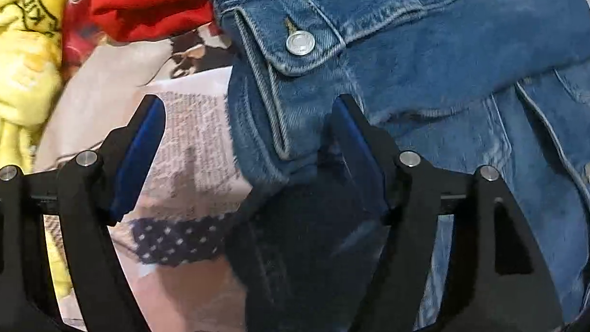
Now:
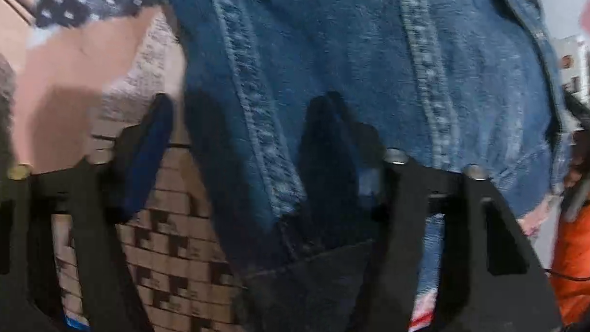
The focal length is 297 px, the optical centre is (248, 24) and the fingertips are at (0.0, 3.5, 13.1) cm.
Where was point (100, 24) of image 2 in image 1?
[189, 265]
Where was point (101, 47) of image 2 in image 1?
[193, 279]
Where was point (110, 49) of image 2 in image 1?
[200, 281]
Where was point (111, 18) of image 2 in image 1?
[197, 261]
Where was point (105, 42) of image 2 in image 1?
[195, 276]
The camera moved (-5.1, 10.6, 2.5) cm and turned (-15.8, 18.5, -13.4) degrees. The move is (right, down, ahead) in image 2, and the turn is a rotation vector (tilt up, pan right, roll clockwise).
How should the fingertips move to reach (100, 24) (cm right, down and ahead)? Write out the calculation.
Same point in image 1: (189, 265)
Lens distortion: too large to triangulate
Estimated depth ≈ 14.1 cm
Right of the camera ≈ -7.7 cm
Down from the camera ≈ 0.0 cm
From the fingertips = (right, down, depth) - fingertips = (-7.7, 0.0, 14.1) - (0.0, 3.5, 13.1) = (-7.7, -3.5, 1.0) cm
Between the fingers? no
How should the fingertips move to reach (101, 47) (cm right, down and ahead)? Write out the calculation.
Same point in image 1: (193, 279)
Lens distortion: too large to triangulate
Estimated depth ≈ 13.8 cm
Right of the camera ≈ -7.5 cm
Down from the camera ≈ 1.2 cm
From the fingertips = (right, down, depth) - fingertips = (-7.5, 1.2, 13.8) - (0.0, 3.5, 13.1) = (-7.5, -2.3, 0.7) cm
Between the fingers? no
